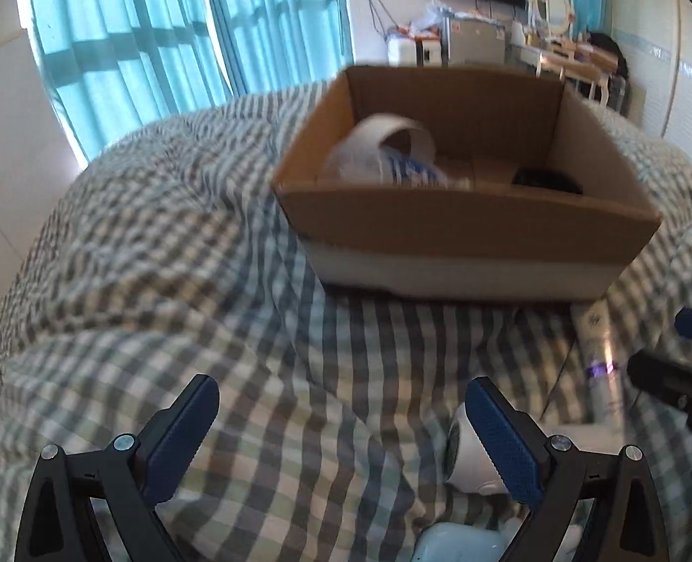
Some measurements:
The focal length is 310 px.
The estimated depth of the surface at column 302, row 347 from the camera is 189 millimeters.
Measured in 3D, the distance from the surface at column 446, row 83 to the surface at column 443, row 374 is 250 millimeters.
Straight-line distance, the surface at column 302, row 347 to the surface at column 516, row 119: 288 millimeters.
